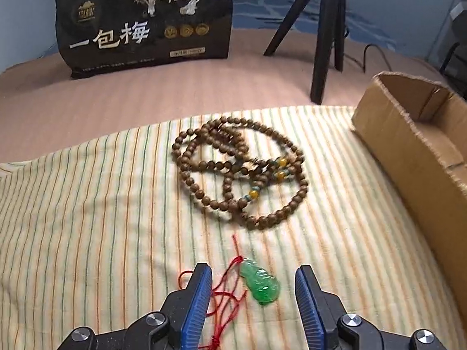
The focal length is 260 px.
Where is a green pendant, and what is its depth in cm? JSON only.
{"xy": [260, 282], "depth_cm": 14.9}
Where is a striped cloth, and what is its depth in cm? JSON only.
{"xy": [44, 235], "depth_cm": 14.4}
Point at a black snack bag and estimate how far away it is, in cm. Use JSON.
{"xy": [146, 16], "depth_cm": 23.0}
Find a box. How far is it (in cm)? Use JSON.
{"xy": [453, 210], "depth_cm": 13.6}
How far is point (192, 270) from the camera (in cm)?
15.0
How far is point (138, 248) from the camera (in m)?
0.152
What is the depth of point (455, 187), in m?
0.129
